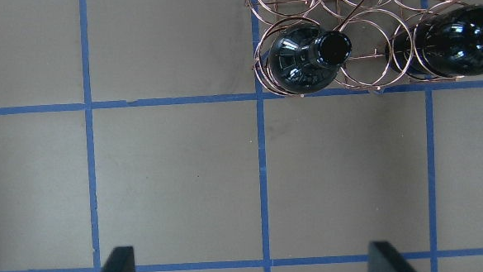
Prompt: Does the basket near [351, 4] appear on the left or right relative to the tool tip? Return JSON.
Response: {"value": "right"}

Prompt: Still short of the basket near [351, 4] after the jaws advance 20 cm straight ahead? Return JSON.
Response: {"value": true}

